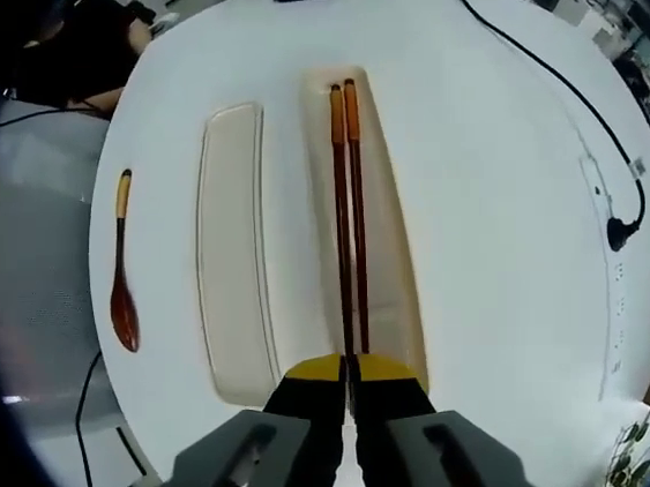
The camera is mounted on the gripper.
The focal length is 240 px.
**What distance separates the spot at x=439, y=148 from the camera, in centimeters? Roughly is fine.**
16 cm.

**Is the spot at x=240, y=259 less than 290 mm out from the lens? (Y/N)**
Y.

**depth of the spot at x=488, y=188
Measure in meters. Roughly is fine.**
0.15 m.

